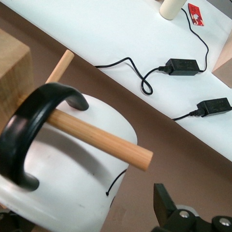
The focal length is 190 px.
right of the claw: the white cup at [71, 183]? Nope.
